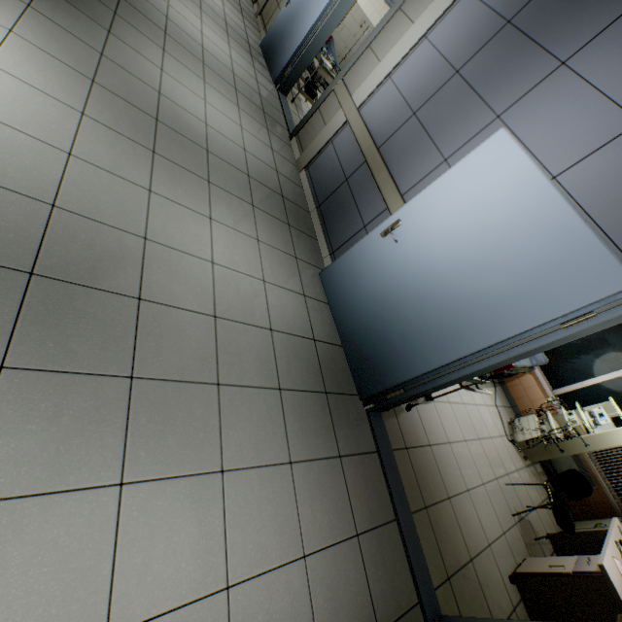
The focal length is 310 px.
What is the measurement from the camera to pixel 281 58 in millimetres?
5770

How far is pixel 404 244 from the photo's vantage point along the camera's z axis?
2.78 m

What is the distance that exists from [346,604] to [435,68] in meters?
4.61

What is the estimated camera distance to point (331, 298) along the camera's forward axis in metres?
3.28

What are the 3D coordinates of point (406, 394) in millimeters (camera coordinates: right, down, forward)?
(815, 707, 2646)

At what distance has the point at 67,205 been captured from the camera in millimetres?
1863

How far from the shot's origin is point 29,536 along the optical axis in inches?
44.6

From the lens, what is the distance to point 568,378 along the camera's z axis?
5898 mm

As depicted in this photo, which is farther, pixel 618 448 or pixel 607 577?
pixel 618 448

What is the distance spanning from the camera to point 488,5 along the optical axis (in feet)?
9.69

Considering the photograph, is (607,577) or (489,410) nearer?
(607,577)

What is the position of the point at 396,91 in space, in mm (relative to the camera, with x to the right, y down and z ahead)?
(979, -2523, 3580)

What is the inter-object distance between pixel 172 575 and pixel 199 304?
57.6 inches

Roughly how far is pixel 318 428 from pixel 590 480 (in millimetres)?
5759

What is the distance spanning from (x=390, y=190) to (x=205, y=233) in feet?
6.31

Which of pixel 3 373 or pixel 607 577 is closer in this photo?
pixel 3 373

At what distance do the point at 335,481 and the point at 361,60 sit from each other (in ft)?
16.5

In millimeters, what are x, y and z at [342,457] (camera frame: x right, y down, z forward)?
(244, 1129, 2400)

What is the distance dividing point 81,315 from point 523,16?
13.5 feet

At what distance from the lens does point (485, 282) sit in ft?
7.44

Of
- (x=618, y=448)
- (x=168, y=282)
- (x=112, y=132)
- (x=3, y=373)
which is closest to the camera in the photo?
(x=3, y=373)

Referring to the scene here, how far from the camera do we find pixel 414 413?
3486mm

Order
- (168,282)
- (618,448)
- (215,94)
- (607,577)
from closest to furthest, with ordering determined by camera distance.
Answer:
(168,282), (607,577), (215,94), (618,448)
